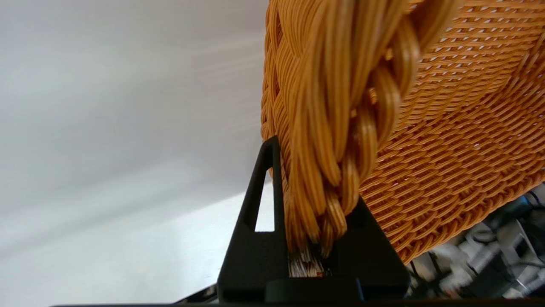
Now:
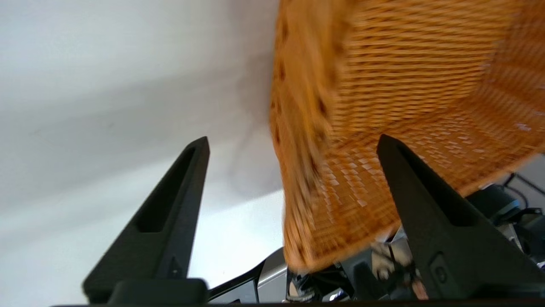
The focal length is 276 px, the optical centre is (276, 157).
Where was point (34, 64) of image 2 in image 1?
[30, 65]
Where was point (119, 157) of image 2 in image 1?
[108, 149]
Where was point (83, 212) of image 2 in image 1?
[79, 202]
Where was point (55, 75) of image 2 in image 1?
[48, 74]
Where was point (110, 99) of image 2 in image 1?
[97, 95]
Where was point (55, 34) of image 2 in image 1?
[47, 39]
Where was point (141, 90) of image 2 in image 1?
[124, 87]
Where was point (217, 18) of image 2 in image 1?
[187, 21]
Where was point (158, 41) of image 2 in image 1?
[136, 43]
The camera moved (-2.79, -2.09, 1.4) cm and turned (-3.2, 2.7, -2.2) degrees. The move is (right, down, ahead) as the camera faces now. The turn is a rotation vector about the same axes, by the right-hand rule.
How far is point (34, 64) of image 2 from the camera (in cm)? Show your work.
In image 1: (30, 65)
Lens distortion: small
Without the rotation = (30, 65) rotated by (3.2, -2.7, 2.2) degrees = (4, 33)
Parallax in y = 33 − 64 = -31 px
Pixels from centre = 33 − 157 = -124 px
Depth = (focal length × move down − pixels from centre × move ahead) ÷ parallax = (276 × (-2.09) − (-124) × 1.4) ÷ (-31) = (-576.84 − (-173.6)) ÷ (-31) = -403.24 ÷ (-31) = 13.0 cm
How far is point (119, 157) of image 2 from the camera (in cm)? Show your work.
In image 1: (108, 149)
Lens distortion: small
Without the rotation = (108, 149) rotated by (3.2, -2.7, 2.2) degrees = (90, 126)
Parallax in y = 126 − 157 = -31 px
Pixels from centre = 126 − 157 = -31 px
Depth = (focal length × move down − pixels from centre × move ahead) ÷ parallax = (276 × (-2.09) − (-31) × 1.4) ÷ (-31) = (-576.84 − (-43.4)) ÷ (-31) = -533.44 ÷ (-31) = 17.2 cm
